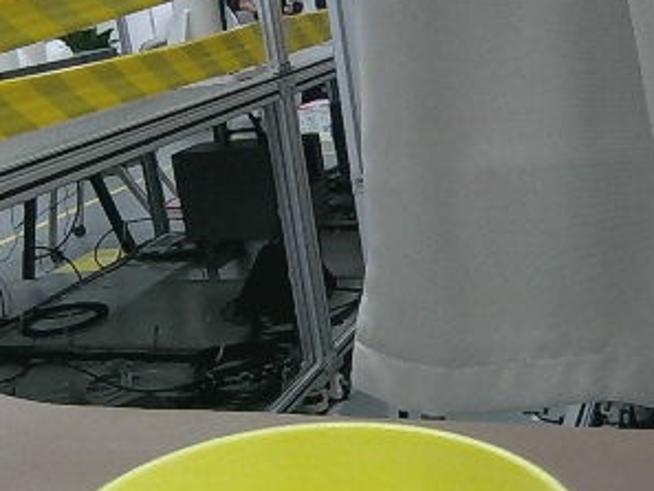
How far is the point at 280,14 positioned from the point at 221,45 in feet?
0.693

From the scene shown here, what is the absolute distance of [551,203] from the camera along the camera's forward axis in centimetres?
92.0

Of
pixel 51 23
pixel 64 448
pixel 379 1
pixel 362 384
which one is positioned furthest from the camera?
pixel 51 23

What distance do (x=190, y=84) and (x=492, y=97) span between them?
116.9cm

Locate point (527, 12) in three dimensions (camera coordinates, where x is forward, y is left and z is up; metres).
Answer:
(0.900, -0.177, 0.206)

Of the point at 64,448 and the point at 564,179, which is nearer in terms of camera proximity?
the point at 64,448

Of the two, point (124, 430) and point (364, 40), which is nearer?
point (124, 430)

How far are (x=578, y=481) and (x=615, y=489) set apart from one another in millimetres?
12

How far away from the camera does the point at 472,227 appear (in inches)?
37.15

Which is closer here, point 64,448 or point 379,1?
point 64,448

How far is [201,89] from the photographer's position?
6.549 ft

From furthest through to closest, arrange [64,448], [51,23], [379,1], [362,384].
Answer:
[51,23] > [362,384] > [379,1] > [64,448]

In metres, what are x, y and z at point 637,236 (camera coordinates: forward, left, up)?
(0.908, -0.275, 0.008)

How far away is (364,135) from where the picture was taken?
3.041 ft

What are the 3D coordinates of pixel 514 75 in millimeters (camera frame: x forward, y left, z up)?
(912, -167, 152)

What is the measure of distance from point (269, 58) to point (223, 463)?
212.3cm

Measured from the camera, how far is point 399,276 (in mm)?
956

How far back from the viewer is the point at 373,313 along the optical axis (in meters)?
0.977

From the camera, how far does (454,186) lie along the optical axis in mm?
937

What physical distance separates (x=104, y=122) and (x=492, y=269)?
0.953m

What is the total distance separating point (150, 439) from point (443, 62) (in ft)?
1.953

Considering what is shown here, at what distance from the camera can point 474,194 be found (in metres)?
0.938

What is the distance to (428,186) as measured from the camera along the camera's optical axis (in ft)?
3.067
